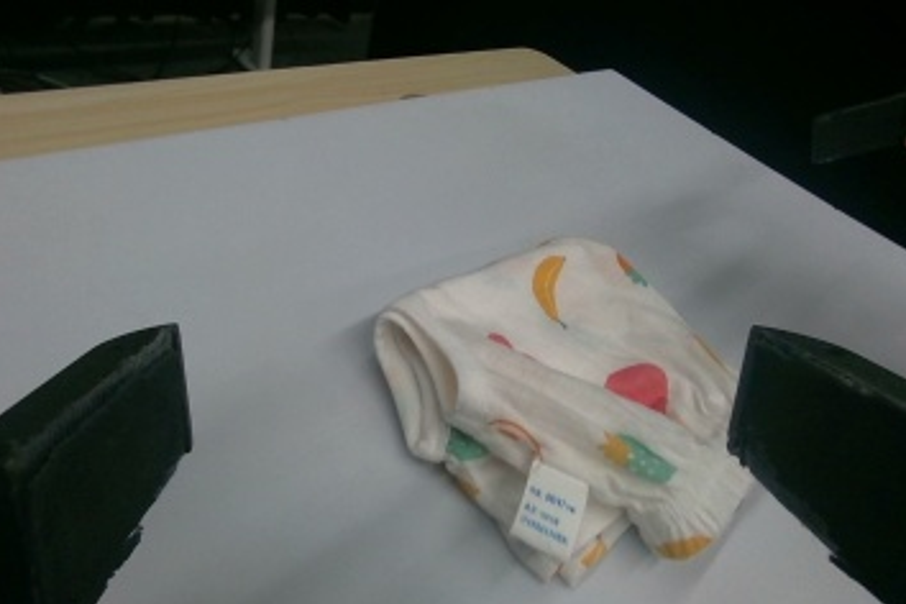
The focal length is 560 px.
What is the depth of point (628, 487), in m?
0.193
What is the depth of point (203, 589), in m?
0.161
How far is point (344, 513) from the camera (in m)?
0.185
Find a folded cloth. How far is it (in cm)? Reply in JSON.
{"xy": [559, 395], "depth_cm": 20.3}
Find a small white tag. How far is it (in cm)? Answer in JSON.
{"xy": [546, 508], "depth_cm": 18.0}
